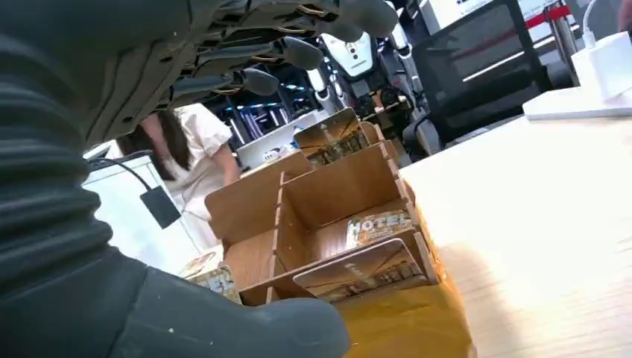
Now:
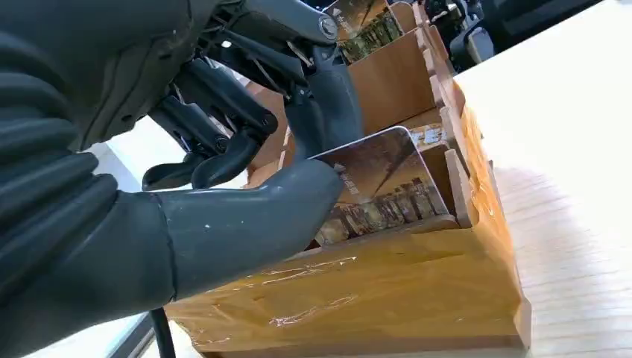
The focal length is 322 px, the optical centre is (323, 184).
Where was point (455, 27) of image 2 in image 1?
[405, 115]
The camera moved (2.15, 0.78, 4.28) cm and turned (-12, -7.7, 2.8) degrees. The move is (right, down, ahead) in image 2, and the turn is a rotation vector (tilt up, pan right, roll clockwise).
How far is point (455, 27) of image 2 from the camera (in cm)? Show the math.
In image 1: (405, 115)
Lens distortion: small
Without the rotation = (405, 115) rotated by (12, 7.7, -2.8) degrees = (456, 29)
Disparity in y = 29 − 27 = 2 px, too small to triangulate
Estimated depth ≈ 231.7 cm
